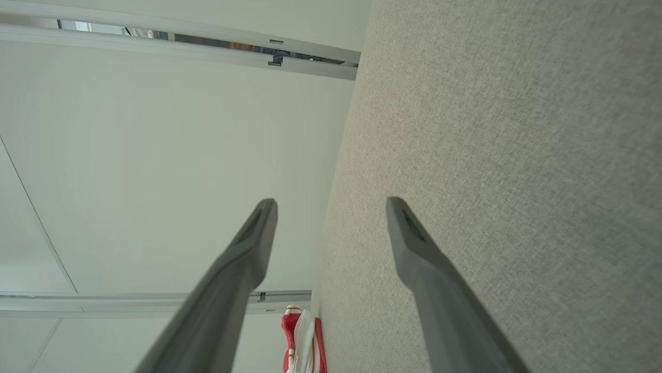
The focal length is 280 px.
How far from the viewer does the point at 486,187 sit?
16.1 cm

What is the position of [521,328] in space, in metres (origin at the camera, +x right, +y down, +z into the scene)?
(0.099, 0.074, 0.144)

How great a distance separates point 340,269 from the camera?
417 millimetres

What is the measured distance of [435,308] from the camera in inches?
2.73

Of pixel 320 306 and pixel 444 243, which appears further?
pixel 320 306

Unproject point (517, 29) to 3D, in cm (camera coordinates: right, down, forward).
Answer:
(9.9, -8.3, 14.3)

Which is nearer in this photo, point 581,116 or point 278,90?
point 581,116

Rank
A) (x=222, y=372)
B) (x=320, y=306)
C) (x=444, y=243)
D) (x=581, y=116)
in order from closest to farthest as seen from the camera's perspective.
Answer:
1. (x=222, y=372)
2. (x=581, y=116)
3. (x=444, y=243)
4. (x=320, y=306)

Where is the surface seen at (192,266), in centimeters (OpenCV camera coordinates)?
(-57.4, 33.1, 111.7)

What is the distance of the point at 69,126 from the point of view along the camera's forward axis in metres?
0.759

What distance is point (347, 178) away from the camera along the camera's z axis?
0.407 meters

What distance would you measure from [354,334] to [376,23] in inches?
15.23

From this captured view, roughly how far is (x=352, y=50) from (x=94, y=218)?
3.443ft

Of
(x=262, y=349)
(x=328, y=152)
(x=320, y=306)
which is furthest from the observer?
(x=262, y=349)

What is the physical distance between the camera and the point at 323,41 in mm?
732

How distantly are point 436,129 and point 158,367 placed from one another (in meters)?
0.203

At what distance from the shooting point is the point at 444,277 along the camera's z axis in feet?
0.238

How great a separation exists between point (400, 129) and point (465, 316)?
8.24 inches

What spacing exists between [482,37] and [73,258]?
1.450 meters

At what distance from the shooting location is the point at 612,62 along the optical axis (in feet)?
0.346

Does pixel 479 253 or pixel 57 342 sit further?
pixel 57 342

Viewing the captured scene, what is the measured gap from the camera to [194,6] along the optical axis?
645mm

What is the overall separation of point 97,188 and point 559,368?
3.839ft
